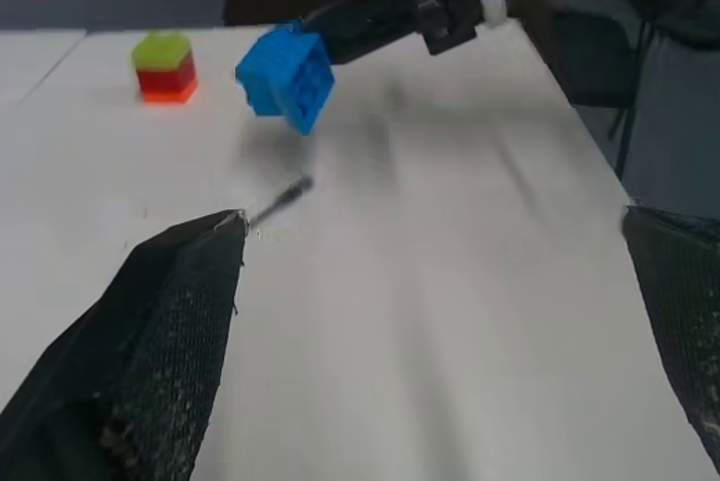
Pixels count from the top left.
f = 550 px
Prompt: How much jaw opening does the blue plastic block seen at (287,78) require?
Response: approximately 2.0 inches

